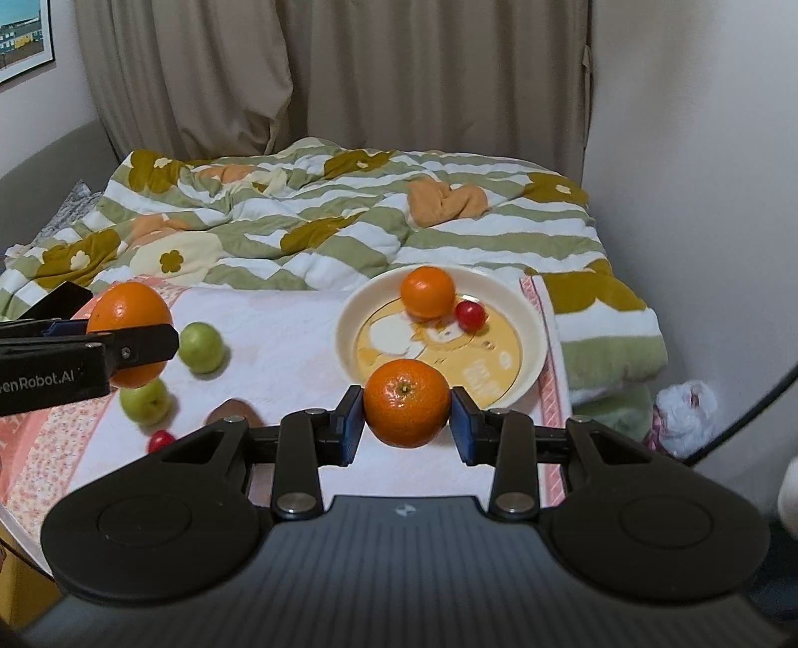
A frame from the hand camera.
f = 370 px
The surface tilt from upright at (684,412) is 69°.
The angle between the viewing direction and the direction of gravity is 45°.
